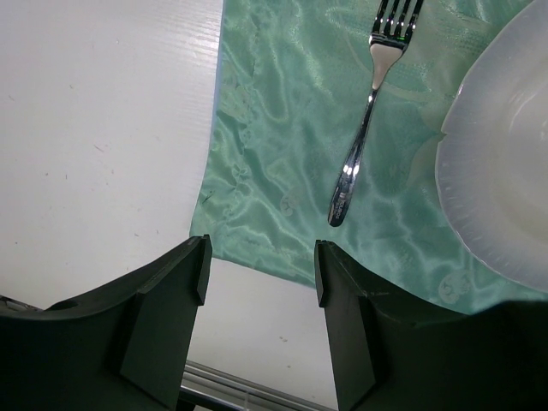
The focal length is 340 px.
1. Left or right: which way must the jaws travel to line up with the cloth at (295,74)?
right
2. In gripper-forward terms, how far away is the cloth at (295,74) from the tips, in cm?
14.7 cm
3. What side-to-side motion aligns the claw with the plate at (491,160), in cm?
15.4 cm right
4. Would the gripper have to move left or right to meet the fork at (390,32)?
right
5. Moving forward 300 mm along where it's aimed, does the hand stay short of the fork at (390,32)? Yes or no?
no
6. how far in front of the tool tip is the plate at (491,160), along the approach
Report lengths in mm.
89 mm
